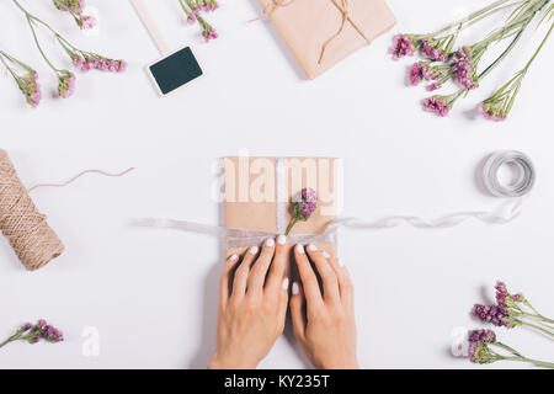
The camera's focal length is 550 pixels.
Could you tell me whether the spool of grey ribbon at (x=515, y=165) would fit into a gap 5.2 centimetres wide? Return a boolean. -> false
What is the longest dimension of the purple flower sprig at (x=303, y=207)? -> Probably 6.4 centimetres.
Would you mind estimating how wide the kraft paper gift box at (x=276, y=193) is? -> Maybe 14.7 centimetres.
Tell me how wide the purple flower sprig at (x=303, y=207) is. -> Something like 2.9 centimetres.
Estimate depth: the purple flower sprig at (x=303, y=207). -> Somewhere near 67.6 centimetres.
